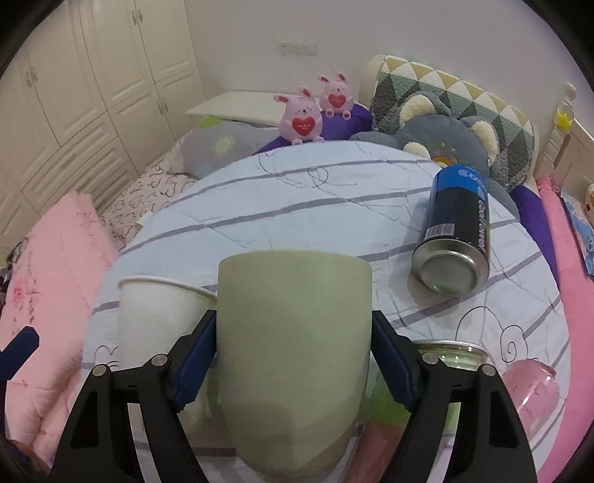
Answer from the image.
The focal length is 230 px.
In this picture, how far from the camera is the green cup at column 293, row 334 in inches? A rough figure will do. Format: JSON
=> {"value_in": 3}
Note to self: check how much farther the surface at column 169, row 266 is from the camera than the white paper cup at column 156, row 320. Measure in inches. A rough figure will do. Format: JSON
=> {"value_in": 4}
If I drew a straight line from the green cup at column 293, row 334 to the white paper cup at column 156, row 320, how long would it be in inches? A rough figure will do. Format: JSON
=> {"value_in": 3}
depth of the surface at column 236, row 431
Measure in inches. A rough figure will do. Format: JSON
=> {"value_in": 3}
